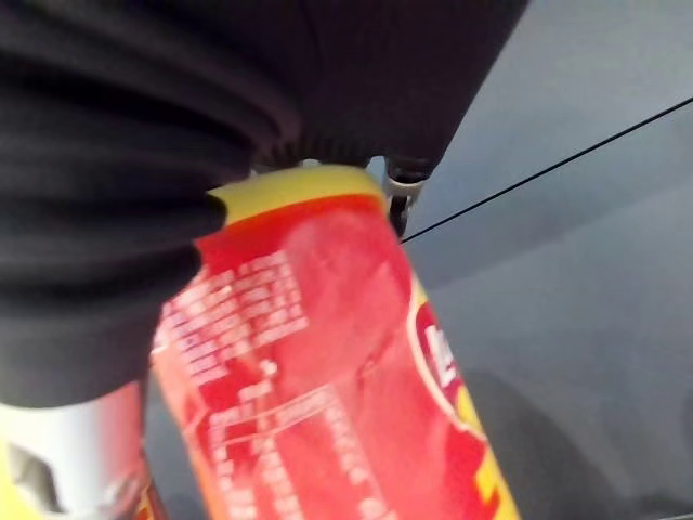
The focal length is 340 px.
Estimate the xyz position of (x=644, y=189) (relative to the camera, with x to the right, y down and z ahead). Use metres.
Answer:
(0.185, -0.051, 0.200)

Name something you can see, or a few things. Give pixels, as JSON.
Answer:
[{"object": "red can", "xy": [324, 367]}]

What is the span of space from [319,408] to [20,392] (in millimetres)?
62

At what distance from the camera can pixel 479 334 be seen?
248 mm

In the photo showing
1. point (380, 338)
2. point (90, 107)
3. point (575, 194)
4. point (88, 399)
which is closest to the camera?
point (90, 107)

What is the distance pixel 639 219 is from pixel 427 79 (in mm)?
216

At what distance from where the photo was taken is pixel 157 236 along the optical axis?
0.057 m

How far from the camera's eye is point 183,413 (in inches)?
3.30

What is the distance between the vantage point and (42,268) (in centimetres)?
5.0

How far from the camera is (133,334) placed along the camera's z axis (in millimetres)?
64

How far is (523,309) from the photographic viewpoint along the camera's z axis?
23.4 cm

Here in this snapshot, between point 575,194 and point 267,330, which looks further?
point 575,194

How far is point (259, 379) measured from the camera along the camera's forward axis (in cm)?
8.2

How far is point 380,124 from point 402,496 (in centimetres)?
9.9

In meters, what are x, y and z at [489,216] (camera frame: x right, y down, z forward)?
(0.112, -0.042, 0.240)

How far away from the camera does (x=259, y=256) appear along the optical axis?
0.273ft

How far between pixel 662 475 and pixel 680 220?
0.151 m

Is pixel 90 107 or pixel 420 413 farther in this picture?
pixel 420 413
